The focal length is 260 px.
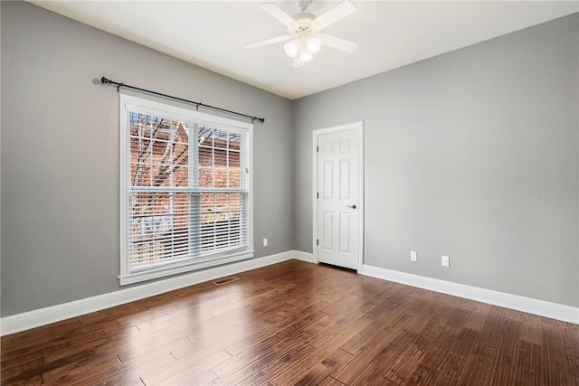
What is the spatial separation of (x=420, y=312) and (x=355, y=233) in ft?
4.69

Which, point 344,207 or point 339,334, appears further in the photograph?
point 344,207

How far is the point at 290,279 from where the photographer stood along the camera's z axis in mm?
3520

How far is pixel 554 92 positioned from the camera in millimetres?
2465

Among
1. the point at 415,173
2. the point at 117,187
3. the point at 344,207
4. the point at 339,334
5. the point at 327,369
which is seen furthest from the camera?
the point at 344,207

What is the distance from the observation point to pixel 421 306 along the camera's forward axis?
2703 millimetres

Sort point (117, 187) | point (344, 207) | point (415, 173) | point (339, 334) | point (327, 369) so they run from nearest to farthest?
point (327, 369) < point (339, 334) < point (117, 187) < point (415, 173) < point (344, 207)

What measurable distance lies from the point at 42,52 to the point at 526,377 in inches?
177

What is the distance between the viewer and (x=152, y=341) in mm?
2074

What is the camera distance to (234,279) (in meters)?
3.52

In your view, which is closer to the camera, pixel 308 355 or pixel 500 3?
pixel 308 355

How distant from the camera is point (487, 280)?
2.80 meters

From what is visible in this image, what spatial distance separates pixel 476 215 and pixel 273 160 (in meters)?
2.86

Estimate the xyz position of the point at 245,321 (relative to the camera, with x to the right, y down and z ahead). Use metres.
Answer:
(-0.40, 1.17, 2.39)

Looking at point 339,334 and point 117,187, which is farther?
point 117,187

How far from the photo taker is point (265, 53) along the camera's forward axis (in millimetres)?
3055

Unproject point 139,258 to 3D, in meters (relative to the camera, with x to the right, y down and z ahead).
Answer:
(-1.65, 0.72, 2.89)

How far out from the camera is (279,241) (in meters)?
4.44

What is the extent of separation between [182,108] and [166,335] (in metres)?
2.47

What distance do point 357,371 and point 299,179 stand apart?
10.6ft

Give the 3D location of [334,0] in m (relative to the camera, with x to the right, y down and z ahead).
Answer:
(0.37, -1.60, 2.17)

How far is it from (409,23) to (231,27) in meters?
1.72

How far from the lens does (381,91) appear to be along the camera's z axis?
3.59 meters
